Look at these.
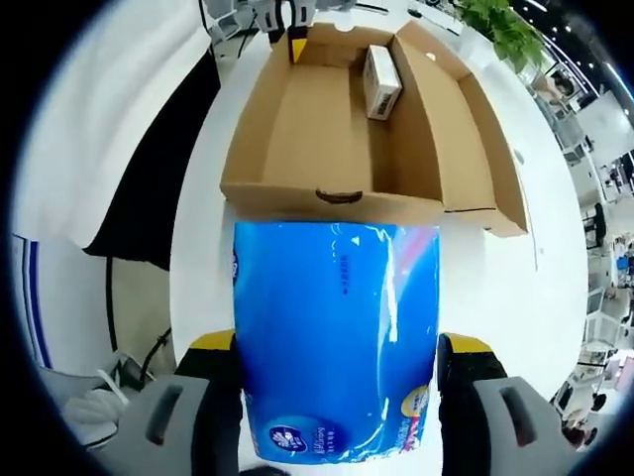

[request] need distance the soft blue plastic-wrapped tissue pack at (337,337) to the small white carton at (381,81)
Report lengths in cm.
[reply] 25.0 cm
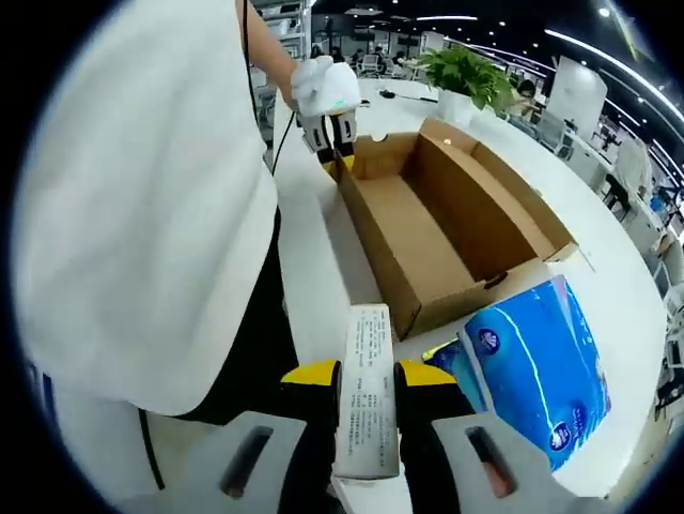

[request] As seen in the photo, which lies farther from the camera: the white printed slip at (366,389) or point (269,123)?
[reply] point (269,123)
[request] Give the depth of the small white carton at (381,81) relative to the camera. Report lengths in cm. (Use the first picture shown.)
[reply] 18.2 cm
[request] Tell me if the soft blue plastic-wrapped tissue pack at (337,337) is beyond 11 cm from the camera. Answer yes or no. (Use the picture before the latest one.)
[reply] no
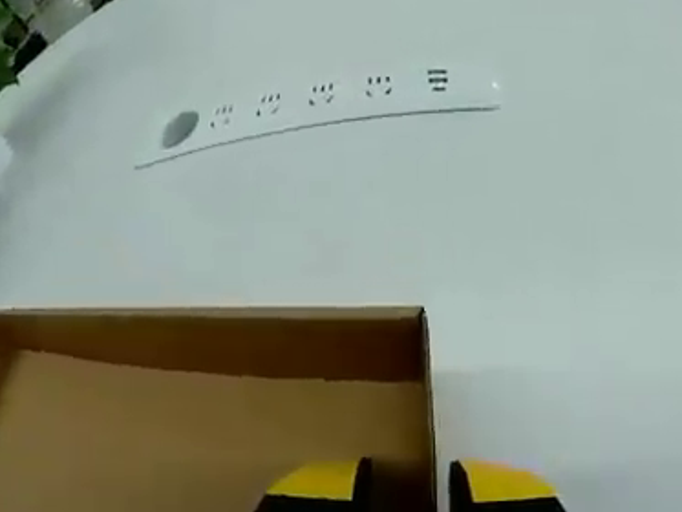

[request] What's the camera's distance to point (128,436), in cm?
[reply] 15.8 cm
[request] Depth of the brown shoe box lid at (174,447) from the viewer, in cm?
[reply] 15.0 cm
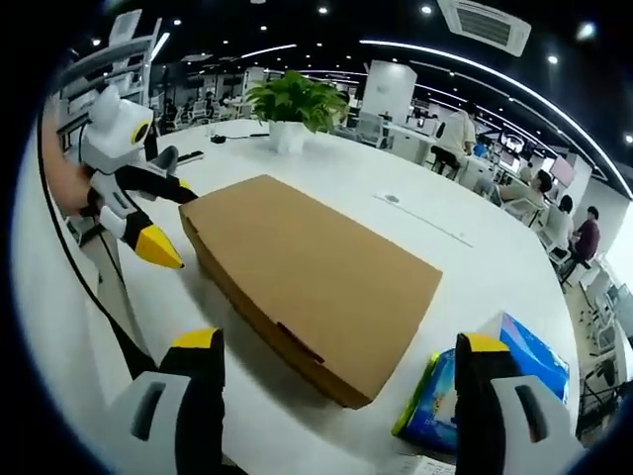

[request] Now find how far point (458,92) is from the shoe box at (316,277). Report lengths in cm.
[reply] 608.2 cm
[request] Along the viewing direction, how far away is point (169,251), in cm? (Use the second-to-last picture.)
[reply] 25.0 cm
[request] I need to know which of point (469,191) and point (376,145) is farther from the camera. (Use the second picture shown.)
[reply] point (376,145)
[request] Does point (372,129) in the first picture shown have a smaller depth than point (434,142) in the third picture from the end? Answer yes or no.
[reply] yes
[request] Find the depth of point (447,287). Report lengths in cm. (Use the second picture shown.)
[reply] 26.2 cm
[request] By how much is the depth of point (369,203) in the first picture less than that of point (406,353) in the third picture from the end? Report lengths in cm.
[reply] 8.5 cm
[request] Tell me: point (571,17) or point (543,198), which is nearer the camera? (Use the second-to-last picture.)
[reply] point (543,198)
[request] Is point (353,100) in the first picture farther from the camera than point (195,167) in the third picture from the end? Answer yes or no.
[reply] yes
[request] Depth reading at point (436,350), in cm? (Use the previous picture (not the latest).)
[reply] 18.0 cm
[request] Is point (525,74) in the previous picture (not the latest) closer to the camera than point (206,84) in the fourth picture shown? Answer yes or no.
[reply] yes
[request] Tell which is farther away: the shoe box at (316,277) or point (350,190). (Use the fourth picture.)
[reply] point (350,190)
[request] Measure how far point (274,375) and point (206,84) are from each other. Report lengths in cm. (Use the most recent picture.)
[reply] 651.3 cm
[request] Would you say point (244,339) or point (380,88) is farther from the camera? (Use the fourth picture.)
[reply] point (380,88)
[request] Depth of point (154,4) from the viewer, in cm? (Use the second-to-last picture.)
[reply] 50.4 cm
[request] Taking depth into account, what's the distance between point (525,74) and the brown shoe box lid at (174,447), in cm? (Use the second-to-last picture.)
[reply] 31.8 cm
